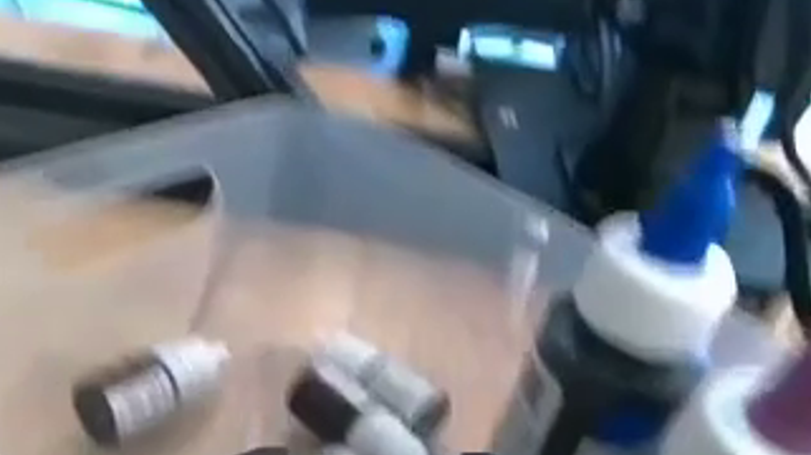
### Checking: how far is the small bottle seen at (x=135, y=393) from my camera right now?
In this image, the depth of the small bottle seen at (x=135, y=393) is roughly 22.6 centimetres.

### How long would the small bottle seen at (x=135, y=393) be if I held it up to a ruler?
Taking its longest dimension, the small bottle seen at (x=135, y=393) measures about 4.7 centimetres.

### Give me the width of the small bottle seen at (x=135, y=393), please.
Edge to edge, the small bottle seen at (x=135, y=393) spans 2.0 centimetres.

